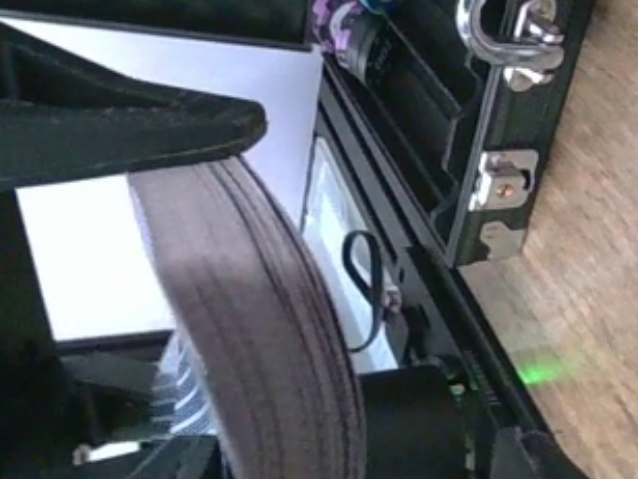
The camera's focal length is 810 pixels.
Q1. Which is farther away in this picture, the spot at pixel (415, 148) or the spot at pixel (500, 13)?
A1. spot at pixel (415, 148)

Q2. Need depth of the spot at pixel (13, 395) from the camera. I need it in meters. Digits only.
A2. 0.191

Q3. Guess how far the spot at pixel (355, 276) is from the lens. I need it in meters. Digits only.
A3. 0.539

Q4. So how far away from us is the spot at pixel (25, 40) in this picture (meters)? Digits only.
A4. 0.163

